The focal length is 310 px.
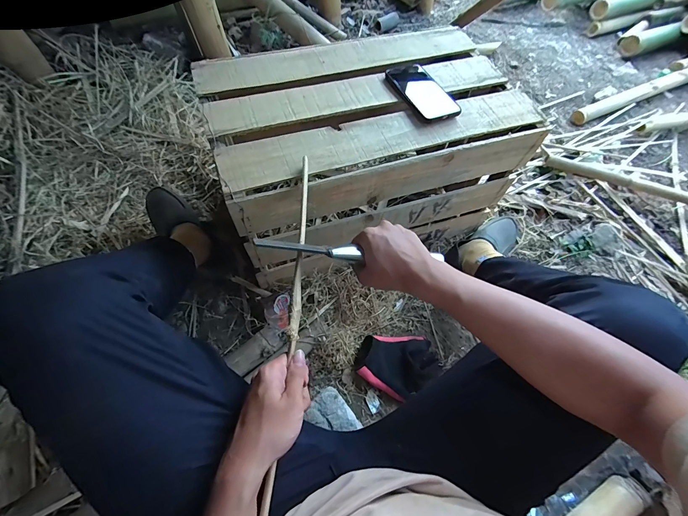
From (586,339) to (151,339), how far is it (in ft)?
1.442

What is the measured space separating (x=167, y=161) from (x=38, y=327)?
75.9 centimetres

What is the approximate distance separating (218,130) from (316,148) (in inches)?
6.62

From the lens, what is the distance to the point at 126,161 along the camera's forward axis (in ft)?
2.953

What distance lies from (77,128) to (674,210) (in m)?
1.789

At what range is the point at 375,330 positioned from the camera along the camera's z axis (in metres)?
0.717

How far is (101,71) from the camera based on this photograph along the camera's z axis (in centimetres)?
96.4

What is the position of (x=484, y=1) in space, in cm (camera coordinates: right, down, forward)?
(55.4, -101.0, 123.8)

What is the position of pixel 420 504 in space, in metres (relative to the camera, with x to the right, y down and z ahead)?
(0.076, 0.245, 0.312)

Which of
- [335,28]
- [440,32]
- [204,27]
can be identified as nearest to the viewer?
[440,32]

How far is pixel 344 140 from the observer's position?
529 mm

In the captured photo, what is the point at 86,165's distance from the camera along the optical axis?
2.862ft

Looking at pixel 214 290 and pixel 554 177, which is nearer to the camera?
pixel 214 290

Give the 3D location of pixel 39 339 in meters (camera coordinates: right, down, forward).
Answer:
(-0.280, 0.075, 0.289)

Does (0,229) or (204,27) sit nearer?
(0,229)

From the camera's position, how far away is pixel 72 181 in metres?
0.851

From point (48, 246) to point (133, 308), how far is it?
0.569 m

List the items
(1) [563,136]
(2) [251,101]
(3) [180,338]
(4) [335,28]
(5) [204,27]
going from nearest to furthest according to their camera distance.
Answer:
(3) [180,338] → (2) [251,101] → (5) [204,27] → (1) [563,136] → (4) [335,28]

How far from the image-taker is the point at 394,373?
2.167 ft

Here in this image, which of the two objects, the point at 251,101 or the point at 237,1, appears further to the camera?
the point at 237,1

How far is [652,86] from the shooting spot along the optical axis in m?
1.241

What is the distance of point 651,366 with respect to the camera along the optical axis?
0.936 ft

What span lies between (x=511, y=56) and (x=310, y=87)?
1.258 m
